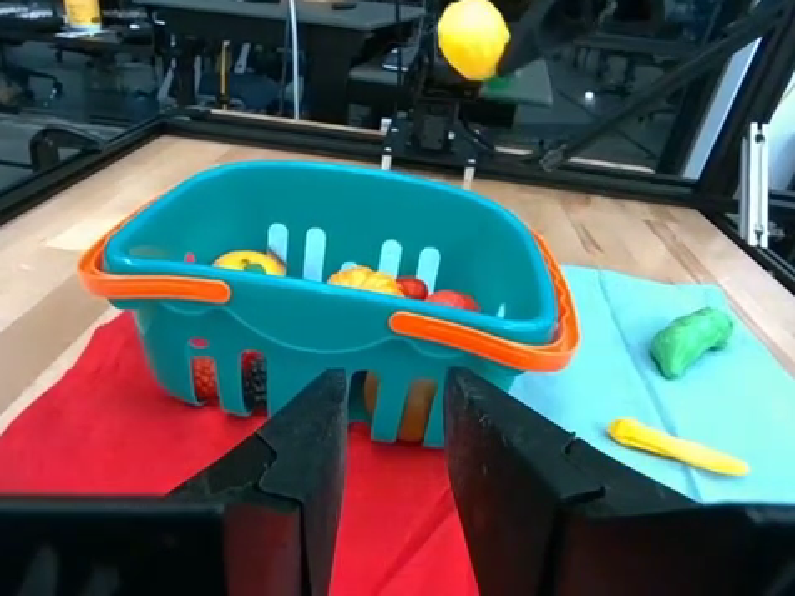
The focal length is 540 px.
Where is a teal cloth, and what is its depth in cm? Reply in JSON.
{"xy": [735, 406], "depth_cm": 34.8}
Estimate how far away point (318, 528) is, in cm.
6.8
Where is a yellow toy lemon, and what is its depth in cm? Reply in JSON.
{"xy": [471, 27], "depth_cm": 37.1}
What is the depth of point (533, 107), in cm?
95.7
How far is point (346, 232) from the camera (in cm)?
37.5
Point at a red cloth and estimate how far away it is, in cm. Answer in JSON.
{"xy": [104, 438], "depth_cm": 27.3}
